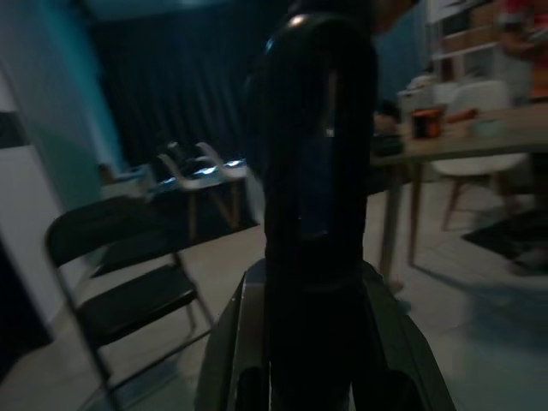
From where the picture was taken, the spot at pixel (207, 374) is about 68 millimetres away.
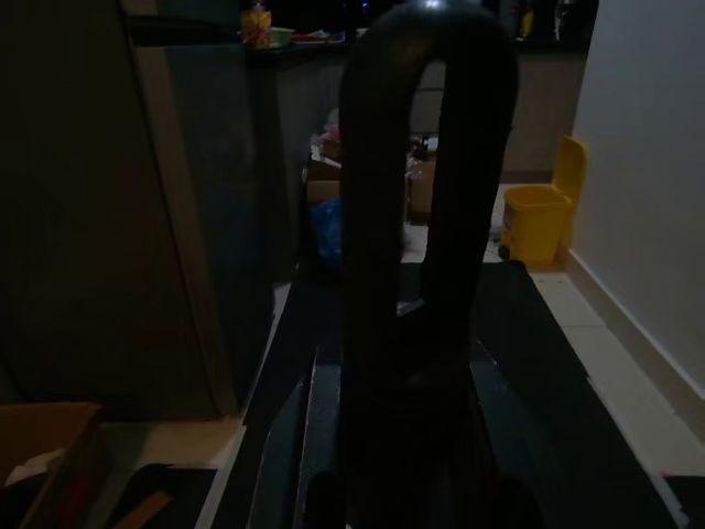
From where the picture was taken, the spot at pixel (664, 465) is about 993 millimetres away.
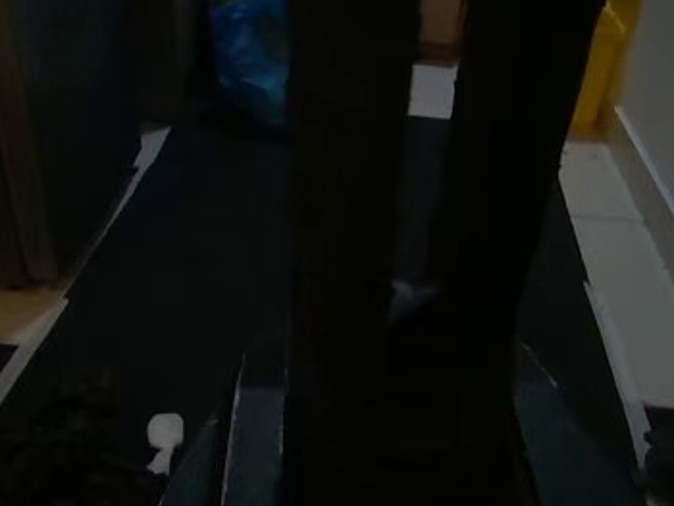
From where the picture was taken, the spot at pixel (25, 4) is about 1127 millimetres away.
